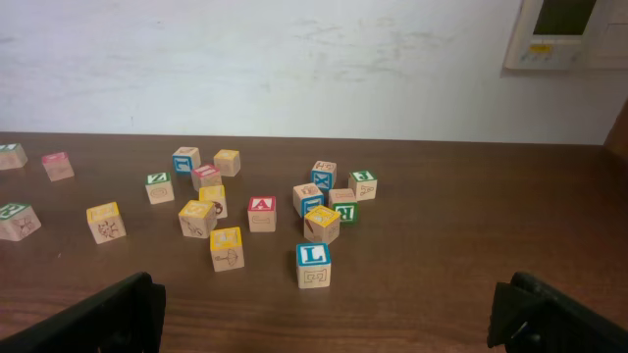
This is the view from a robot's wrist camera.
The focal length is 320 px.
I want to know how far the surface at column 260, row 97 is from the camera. 60.2 centimeters
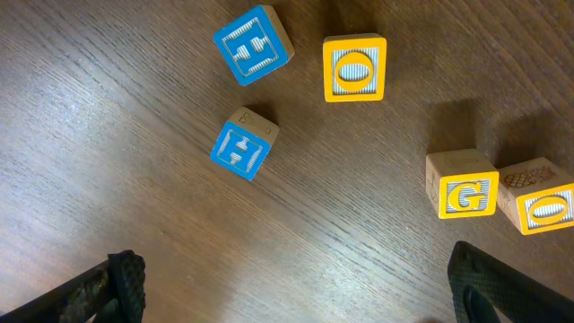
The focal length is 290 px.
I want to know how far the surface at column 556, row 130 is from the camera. 17.2 centimeters
